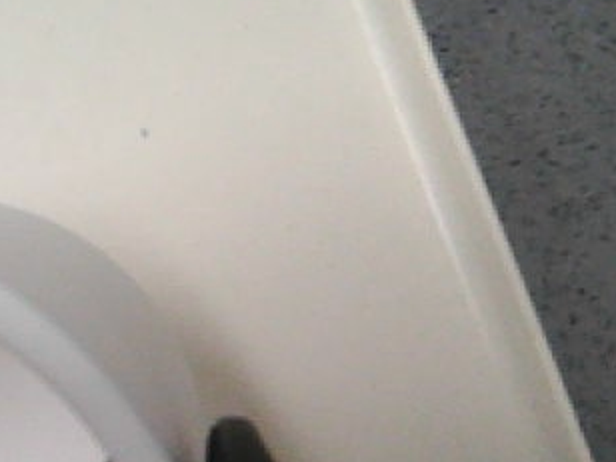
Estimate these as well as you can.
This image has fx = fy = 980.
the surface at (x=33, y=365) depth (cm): 8.5
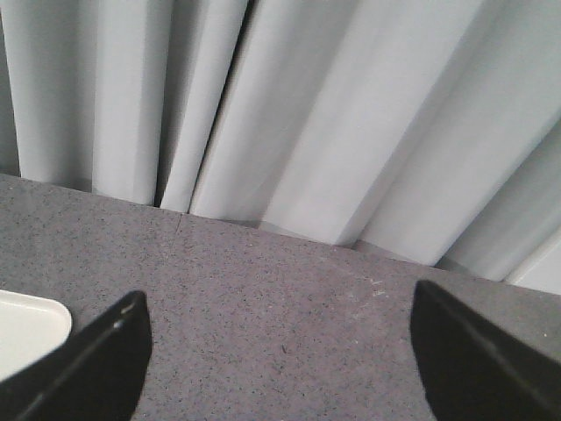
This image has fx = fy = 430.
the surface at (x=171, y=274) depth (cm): 57.2
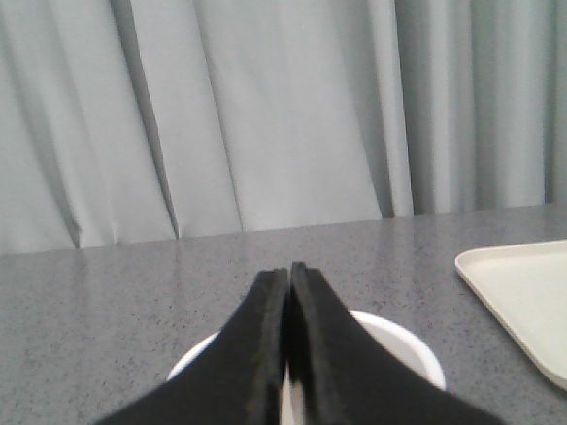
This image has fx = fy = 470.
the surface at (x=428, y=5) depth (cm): 59.2
